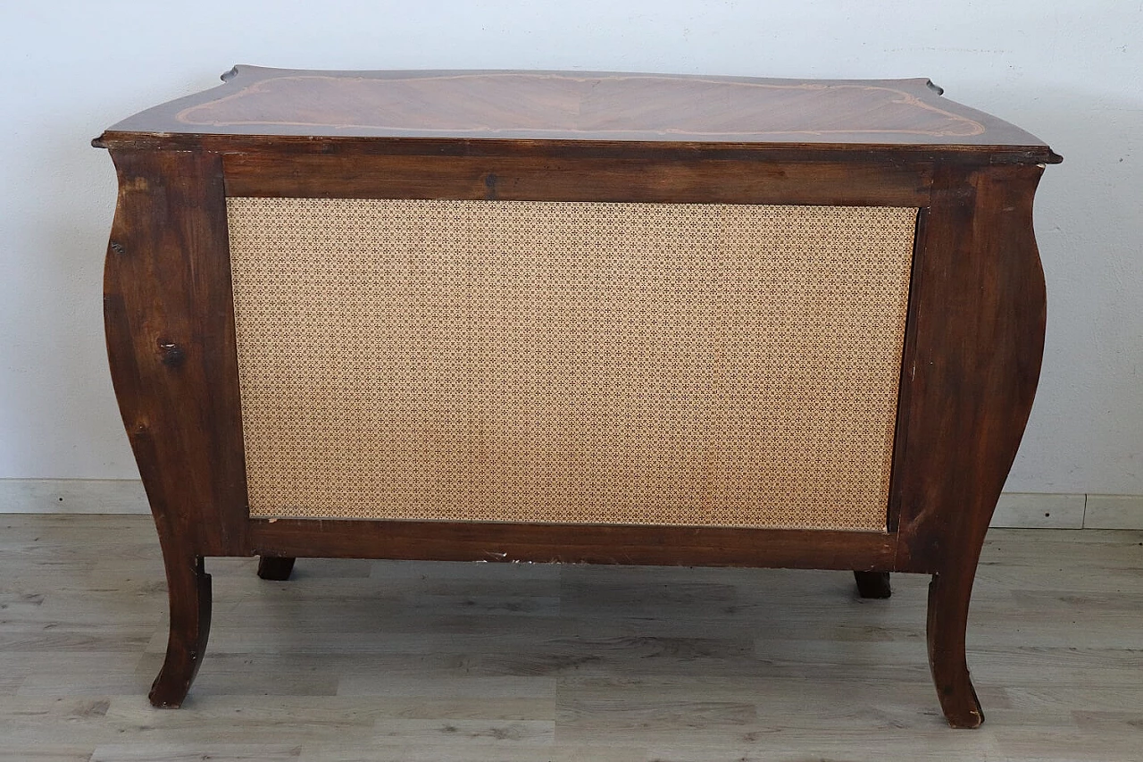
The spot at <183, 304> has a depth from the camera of 2.1 metres.
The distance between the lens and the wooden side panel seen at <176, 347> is 2.1 metres.
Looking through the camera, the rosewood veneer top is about 2.2 metres away.
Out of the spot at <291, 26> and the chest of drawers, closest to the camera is the chest of drawers.
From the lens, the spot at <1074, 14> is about 2.6 metres away.
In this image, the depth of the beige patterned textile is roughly 2.1 metres.
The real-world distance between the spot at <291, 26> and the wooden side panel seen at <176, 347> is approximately 0.7 metres.
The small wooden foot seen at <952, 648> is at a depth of 2.3 metres.
